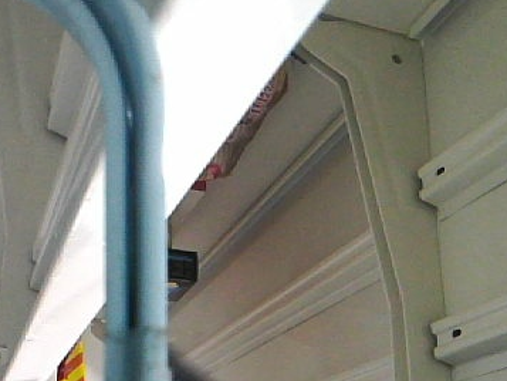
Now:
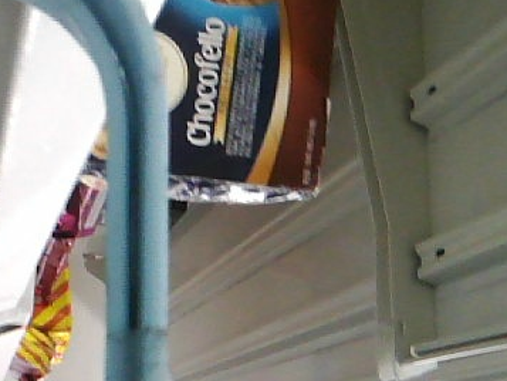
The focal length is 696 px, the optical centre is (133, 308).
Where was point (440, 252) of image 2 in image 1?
[457, 332]
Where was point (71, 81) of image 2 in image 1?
hidden
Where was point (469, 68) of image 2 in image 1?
[479, 153]
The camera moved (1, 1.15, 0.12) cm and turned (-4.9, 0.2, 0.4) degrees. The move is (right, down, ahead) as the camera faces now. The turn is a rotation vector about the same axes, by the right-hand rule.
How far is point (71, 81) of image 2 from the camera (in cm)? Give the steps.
In image 1: hidden, so can't triangulate
Estimated depth ≈ 18.8 cm
